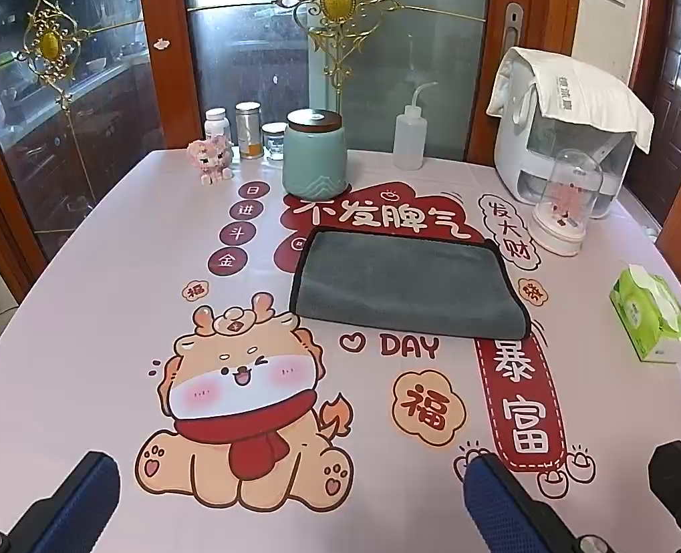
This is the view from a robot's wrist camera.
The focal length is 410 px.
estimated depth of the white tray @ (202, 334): not in frame
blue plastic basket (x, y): no blue plastic basket in this image
